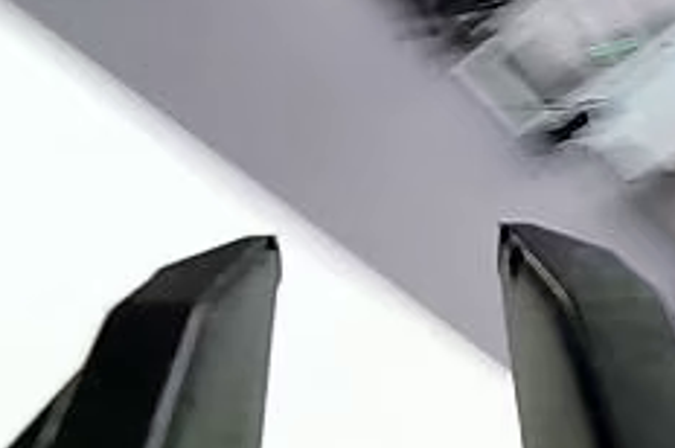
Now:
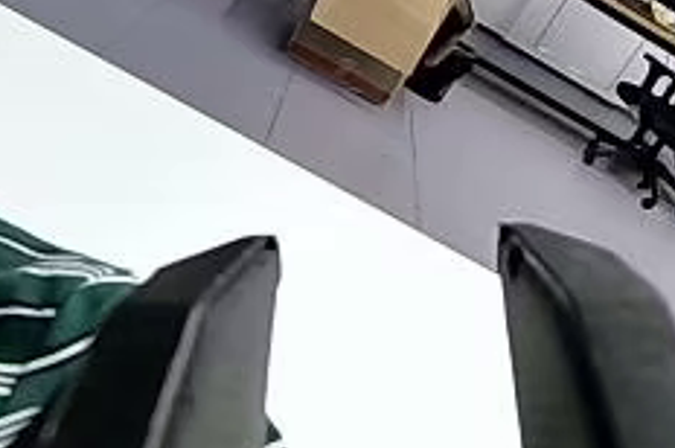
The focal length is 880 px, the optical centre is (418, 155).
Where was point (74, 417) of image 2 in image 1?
on the gripper
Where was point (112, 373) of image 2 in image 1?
on the gripper
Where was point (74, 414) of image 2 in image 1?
on the gripper
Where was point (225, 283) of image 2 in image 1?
on the gripper
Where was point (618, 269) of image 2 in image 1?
on the gripper
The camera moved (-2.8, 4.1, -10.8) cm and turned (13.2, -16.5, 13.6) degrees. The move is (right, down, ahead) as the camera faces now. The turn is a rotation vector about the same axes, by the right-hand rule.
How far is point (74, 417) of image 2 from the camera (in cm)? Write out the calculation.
Same point in image 1: it moves with the camera, so can't triangulate
Depth ≈ 6.5 cm
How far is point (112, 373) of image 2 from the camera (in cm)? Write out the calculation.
Same point in image 1: it moves with the camera, so can't triangulate
Depth ≈ 6.9 cm
